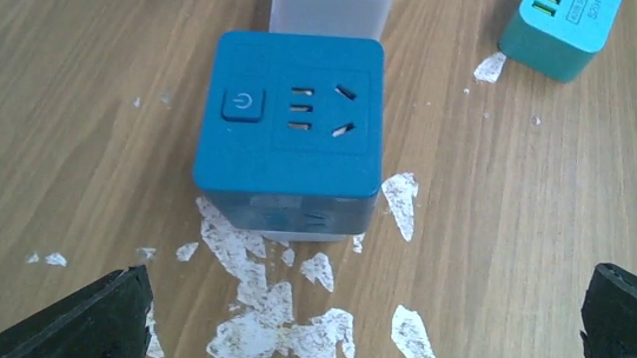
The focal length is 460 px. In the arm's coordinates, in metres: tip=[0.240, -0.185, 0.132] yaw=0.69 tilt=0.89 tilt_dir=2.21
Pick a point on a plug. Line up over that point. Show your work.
Plug: pixel (290, 144)
Spot straight below the gripper: (348, 325)
Gap right in the image ≈ -0.021 m
Gap up in the image ≈ 0.050 m
Image right, in the arm's axes = (cos(yaw), sin(yaw)) = (cos(0.69), sin(0.69)) = (0.771, 0.637)
Image up, in the arm's axes = (-sin(yaw), cos(yaw)) = (-0.637, 0.771)
Move = gap right * image right + gap up * image up = -0.021 * (0.771, 0.637) + 0.050 * (-0.637, 0.771) = (-0.048, 0.025) m
Goal = tip + move = (0.240, -0.185) + (-0.048, 0.025) = (0.192, -0.160) m
Distance to move = sqrt((-0.048)^2 + 0.025^2) = 0.054 m
Lined up to begin with (within 0.02 m)? 0.054 >= 0.02, so no
